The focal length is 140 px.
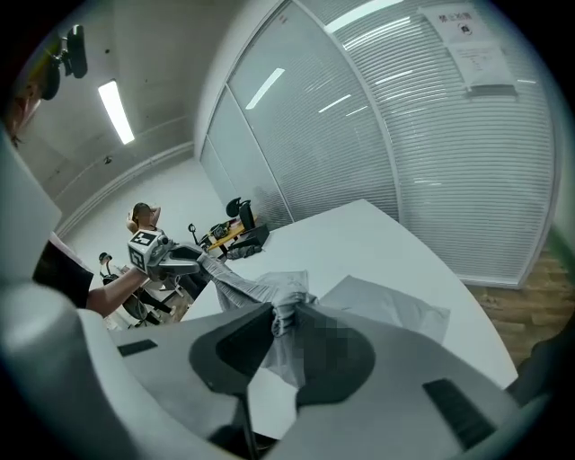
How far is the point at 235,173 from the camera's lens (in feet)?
5.952

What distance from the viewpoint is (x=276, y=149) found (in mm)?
1144

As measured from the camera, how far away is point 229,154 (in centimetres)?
164.8

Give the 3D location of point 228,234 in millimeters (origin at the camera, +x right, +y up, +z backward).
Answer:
(-763, -30, -1673)

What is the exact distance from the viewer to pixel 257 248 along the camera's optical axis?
0.785 meters

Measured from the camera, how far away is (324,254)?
504mm

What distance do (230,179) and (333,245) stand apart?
2.050 metres

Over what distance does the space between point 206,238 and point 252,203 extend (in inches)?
32.39

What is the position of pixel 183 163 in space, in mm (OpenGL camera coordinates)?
(-2264, 1516, -2347)

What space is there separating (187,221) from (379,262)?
320.1 centimetres

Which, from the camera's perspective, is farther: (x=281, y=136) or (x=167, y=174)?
(x=167, y=174)

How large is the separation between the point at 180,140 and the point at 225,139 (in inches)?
71.49

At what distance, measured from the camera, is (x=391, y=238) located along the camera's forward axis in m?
0.411

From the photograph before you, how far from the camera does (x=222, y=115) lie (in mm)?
1277

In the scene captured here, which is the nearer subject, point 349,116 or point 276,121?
point 349,116

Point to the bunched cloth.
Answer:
(282, 317)

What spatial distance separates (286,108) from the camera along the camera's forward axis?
839 millimetres

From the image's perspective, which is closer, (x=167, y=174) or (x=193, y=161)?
(x=167, y=174)
